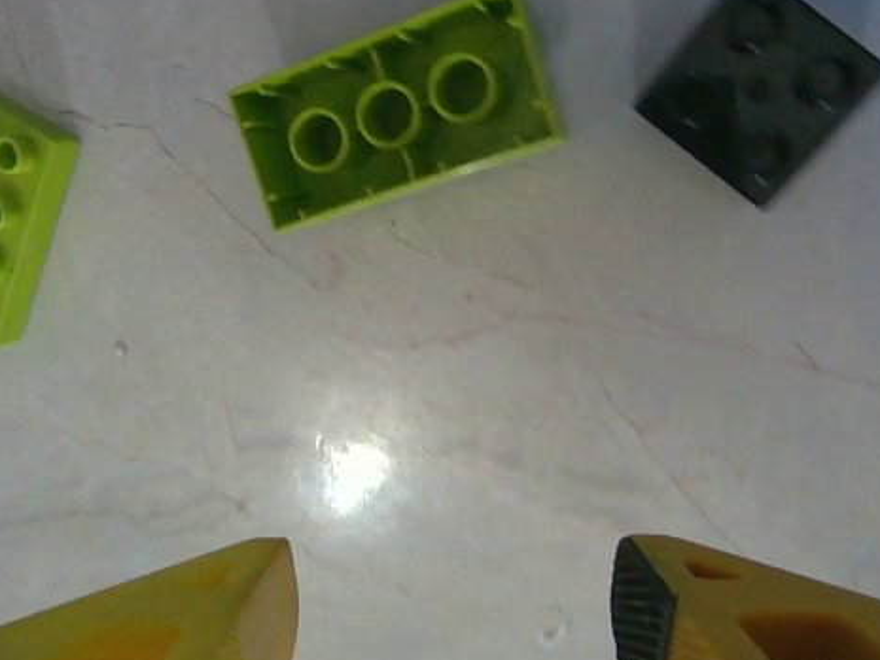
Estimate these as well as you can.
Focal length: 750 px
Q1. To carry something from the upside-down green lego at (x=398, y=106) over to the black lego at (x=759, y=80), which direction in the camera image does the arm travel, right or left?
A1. right

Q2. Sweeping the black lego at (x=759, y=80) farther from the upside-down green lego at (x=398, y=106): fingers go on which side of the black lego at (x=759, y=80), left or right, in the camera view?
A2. left

